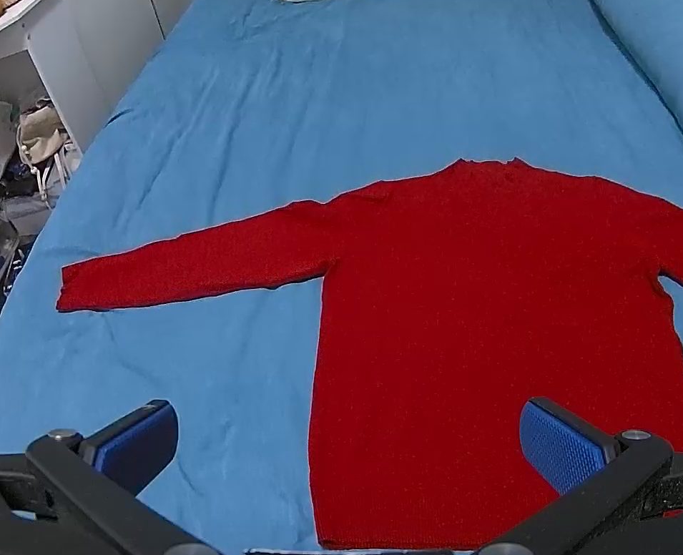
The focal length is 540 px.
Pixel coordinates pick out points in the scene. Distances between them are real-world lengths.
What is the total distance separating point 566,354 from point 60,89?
1163mm

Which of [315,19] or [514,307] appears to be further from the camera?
[315,19]

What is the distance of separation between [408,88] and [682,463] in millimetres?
951

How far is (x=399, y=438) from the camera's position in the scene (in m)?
0.539

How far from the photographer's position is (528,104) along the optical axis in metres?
0.874

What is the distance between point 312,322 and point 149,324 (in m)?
0.221

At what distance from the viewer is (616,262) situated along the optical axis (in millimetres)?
635

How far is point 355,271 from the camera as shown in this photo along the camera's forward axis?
2.251ft

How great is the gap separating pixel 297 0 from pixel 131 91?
53.7cm

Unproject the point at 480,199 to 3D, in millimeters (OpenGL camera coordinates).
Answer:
(199, 112, -737)

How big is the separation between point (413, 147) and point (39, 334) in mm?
641

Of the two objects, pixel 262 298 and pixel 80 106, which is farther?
pixel 80 106

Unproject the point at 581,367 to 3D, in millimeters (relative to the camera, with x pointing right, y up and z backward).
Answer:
(273, -102, -557)

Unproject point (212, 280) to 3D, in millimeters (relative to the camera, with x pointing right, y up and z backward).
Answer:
(-175, -4, -703)

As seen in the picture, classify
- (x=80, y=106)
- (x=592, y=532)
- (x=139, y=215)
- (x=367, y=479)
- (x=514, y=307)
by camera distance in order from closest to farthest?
1. (x=592, y=532)
2. (x=367, y=479)
3. (x=514, y=307)
4. (x=139, y=215)
5. (x=80, y=106)

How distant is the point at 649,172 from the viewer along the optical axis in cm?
73.5

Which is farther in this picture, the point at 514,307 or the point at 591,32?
the point at 591,32

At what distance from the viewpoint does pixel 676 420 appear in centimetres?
49.4

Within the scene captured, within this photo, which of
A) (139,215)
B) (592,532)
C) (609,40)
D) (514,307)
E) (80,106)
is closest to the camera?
(592,532)

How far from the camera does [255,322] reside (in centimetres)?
65.7

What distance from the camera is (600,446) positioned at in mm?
94

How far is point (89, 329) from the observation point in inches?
26.54

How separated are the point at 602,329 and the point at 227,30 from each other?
110.9cm
